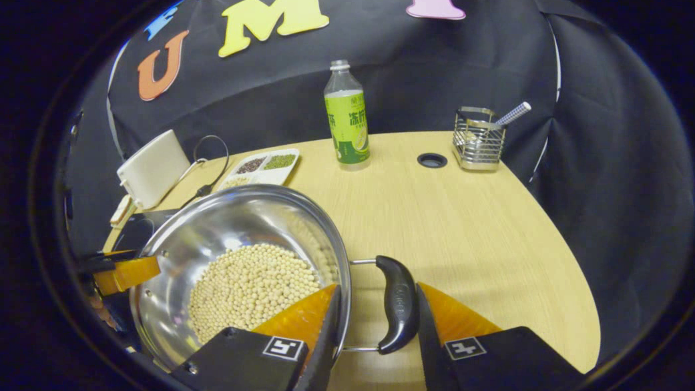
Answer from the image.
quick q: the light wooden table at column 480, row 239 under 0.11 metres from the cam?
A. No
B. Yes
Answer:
A
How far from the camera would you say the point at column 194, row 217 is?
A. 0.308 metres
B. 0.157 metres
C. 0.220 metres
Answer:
C
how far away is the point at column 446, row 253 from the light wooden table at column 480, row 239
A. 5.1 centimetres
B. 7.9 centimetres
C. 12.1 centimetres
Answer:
A
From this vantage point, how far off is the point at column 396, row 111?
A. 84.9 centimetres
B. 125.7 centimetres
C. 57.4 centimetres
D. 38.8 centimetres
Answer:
C
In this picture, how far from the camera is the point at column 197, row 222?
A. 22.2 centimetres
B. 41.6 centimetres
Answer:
A
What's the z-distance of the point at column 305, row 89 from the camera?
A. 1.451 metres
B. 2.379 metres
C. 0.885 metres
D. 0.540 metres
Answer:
D
